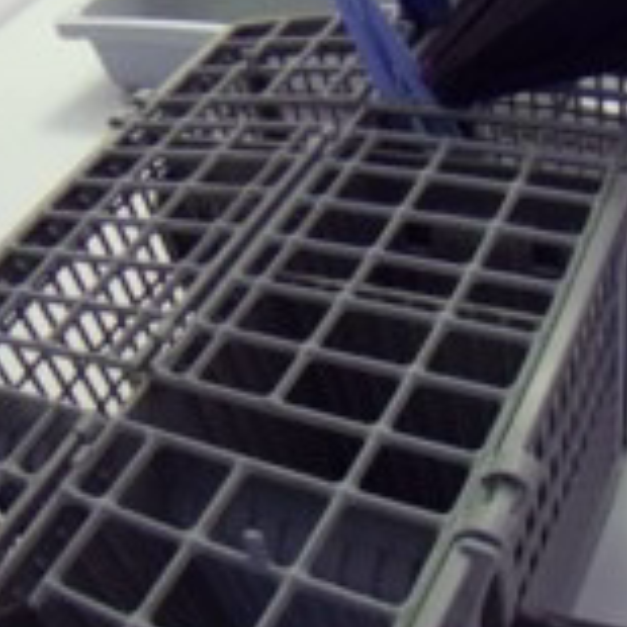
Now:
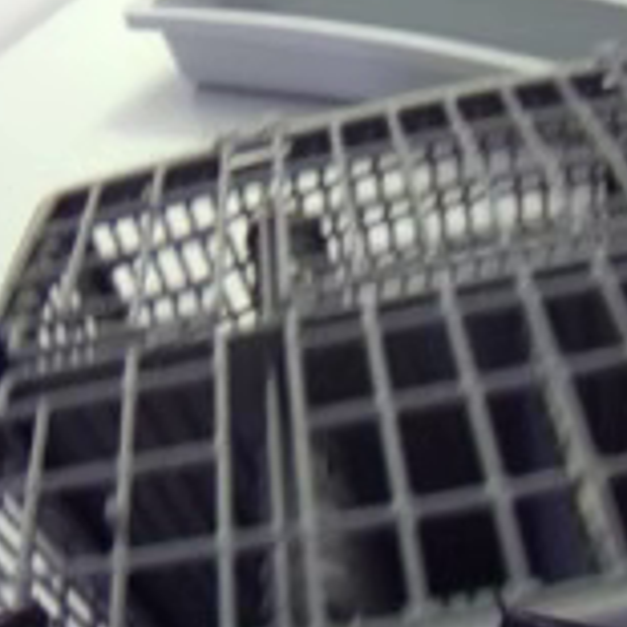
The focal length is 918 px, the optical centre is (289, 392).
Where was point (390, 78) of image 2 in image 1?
hidden
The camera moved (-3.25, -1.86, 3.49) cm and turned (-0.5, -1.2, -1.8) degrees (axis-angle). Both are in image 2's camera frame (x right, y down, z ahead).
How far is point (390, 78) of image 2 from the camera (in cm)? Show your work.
Match in image 1: hidden, so can't triangulate
Depth ≈ 41.6 cm
